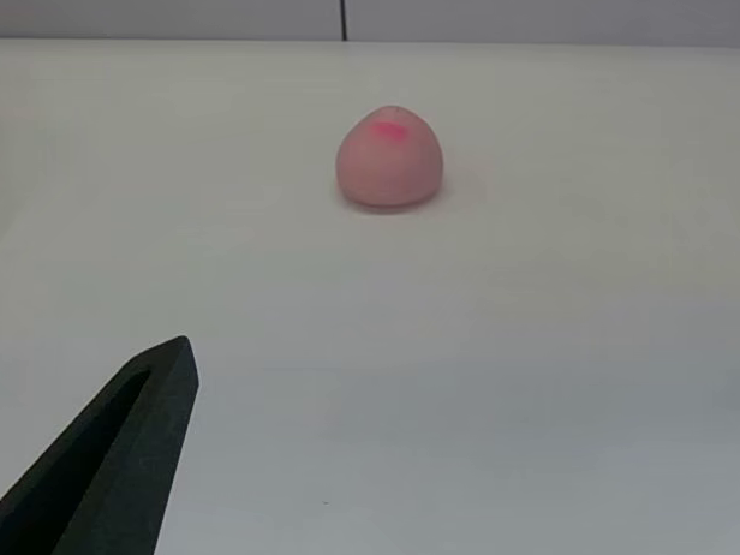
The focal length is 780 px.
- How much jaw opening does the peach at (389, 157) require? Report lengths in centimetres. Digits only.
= 6.5
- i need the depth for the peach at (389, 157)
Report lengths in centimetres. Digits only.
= 45.2
